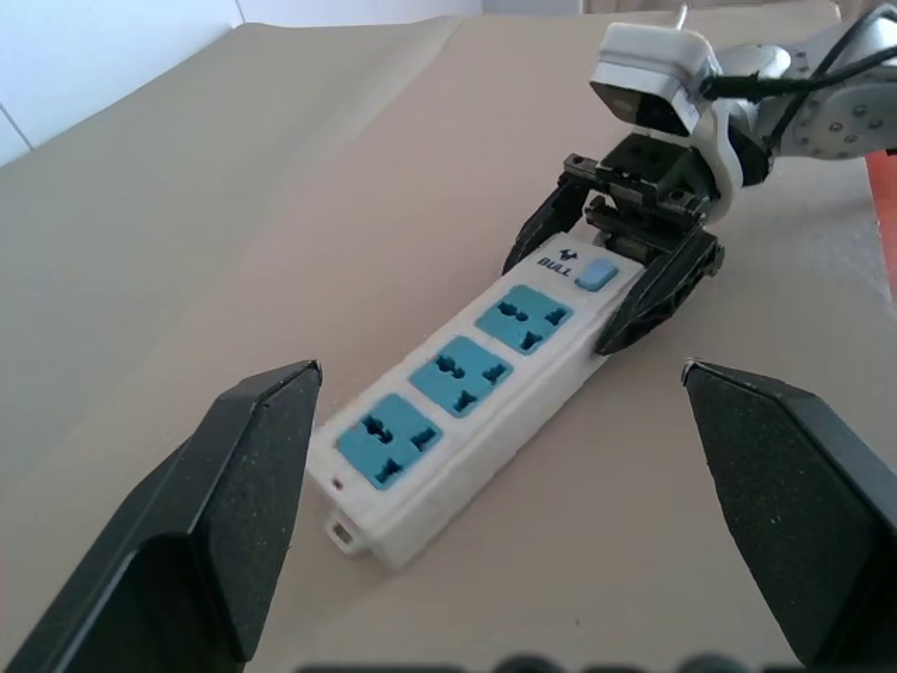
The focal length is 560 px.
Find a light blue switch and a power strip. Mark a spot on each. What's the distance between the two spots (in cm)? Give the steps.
Light blue switch: at (599, 269), depth ≈ 26.6 cm
Power strip: at (402, 456), depth ≈ 21.7 cm
Gap across the image ≈ 11.9 cm
Depth gap = 26.6 - 21.7 = 4.9 cm
Distance = sqrt(gap across the image^2 + depth gap^2) = sqrt(11.9^2 + 4.9^2) = 12.9 cm
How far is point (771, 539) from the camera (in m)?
0.076
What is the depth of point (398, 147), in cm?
48.2
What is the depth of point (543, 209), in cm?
29.7
